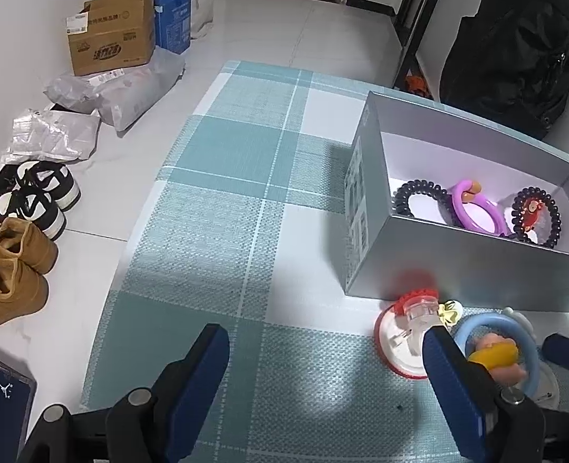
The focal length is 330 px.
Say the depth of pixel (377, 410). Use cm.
12.5 cm
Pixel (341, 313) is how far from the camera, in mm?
154 mm
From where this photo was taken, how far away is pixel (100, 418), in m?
0.067 m
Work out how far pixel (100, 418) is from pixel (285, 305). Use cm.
10.1 cm
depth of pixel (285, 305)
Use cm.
15.3 cm
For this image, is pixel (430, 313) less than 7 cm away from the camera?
no
